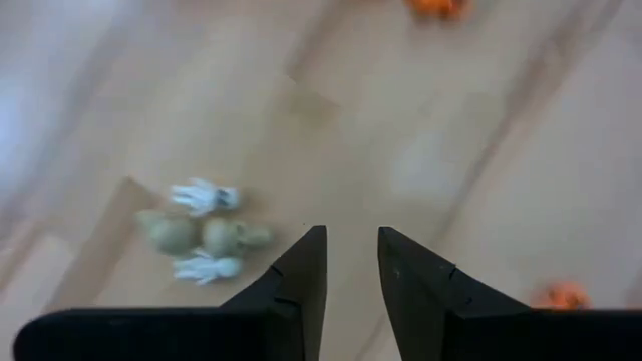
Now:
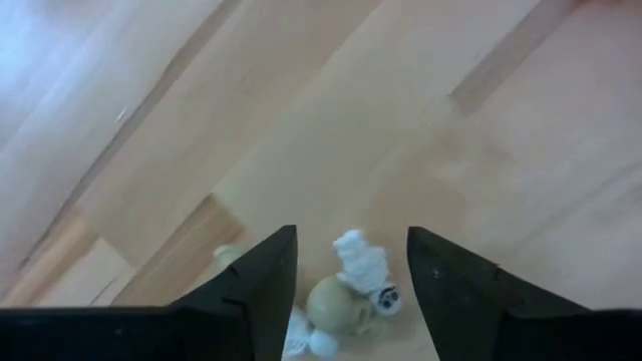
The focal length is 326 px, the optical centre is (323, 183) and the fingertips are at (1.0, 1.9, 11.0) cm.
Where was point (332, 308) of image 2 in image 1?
[223, 239]
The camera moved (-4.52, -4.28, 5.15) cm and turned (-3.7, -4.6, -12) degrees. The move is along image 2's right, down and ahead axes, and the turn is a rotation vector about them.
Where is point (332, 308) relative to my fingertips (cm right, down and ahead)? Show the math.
Same point in image 1: (223, 239)
Lens distortion: small
With the camera's turn undone = (223, 239) rotated by (3.7, 4.6, 12) degrees = (244, 198)
Shift in y = 198 - 308 = -110 px
Pixels from centre = 198 - 183 = 15 px
Depth = (focal length × move down - pixels from centre × move ahead) / shift = (326 × (-4.28) - 15 × 5.15) / (-110) = (-1395.28 - 77.25) / (-110) = -1472.53 / (-110) = 13.4 cm
Right of the camera = (x - centre x) × depth / focal length = (332 - 323) × 13.4 / 326 = 0.4 cm
Down from the camera = (y - centre y) × depth / focal length = (308 - 183) × 13.4 / 326 = 5.1 cm
Offset = (right, down, depth) - fingertips = (0.4, 5.1, 13.4) - (1.0, 1.9, 11.0) = (-0.6, 3.2, 2.4) cm
Would the fingertips close on that exact spot? no
